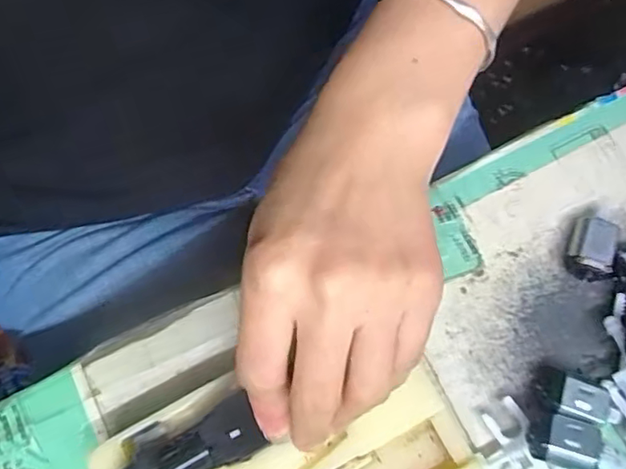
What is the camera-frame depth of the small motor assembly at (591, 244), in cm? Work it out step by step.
Edges: (591, 216), (591, 281)
True span across the line of sight: about 3.0 cm
Apparent span = 281 - 216 = 65 px
Focal length: about 570 px
Distance = focal length * true span / apparent span = 570 * 3.0 / 65 = 26.3 cm
